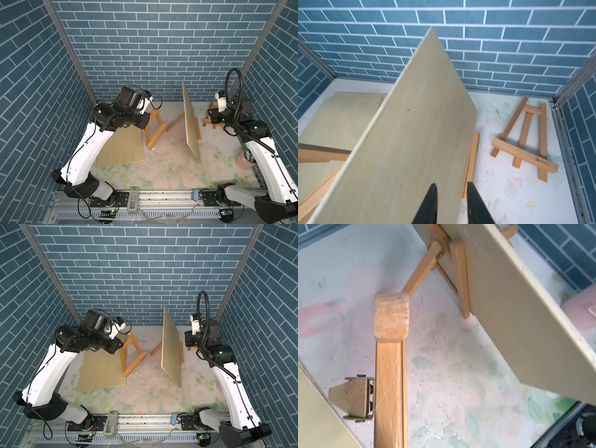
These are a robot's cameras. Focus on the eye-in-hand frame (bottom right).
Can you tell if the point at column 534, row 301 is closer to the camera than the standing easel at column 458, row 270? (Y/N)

Y

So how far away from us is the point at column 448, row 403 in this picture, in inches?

Close to 19 inches.

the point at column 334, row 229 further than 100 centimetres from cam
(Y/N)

N

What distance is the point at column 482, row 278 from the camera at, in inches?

Looks like 13 inches.

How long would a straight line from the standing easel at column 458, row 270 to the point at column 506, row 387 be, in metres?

Close to 0.31 metres.

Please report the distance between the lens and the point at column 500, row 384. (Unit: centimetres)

About 55 centimetres from the camera.

